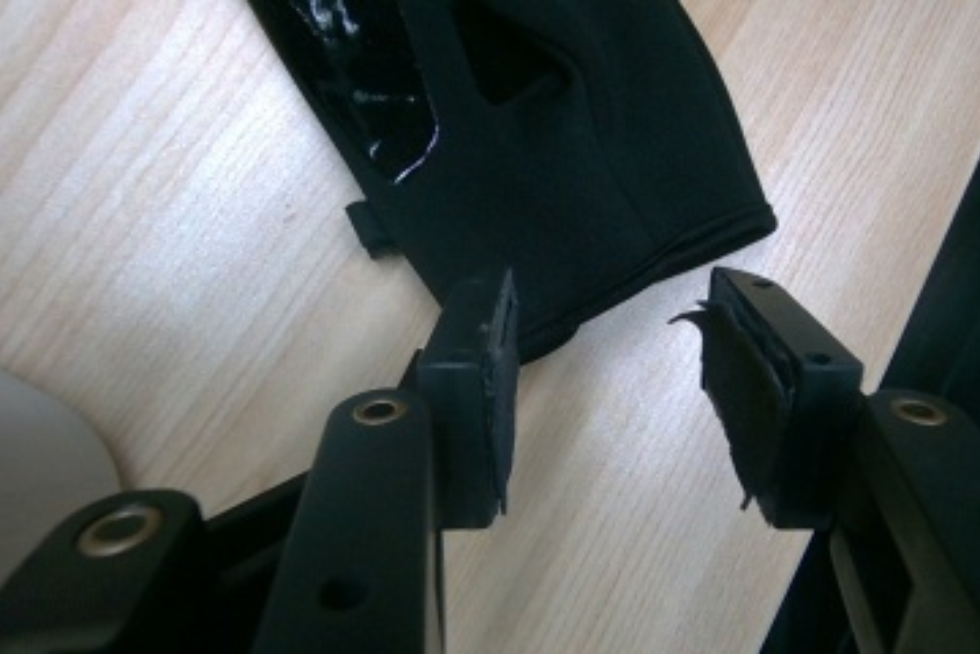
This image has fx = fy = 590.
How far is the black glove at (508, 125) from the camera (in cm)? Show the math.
True size ≈ 9.1 cm
Edges: (366, 192), (699, 36)
Size in pixels = sqrt((699 - 366)^2 + (192 - 36)^2) = 368 px
Depth = focal length * true size / size in pixels = 590 * 9.1 / 368 = 14.6 cm
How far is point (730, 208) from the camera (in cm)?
14.4
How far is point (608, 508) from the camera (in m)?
0.14
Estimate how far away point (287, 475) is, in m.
0.13
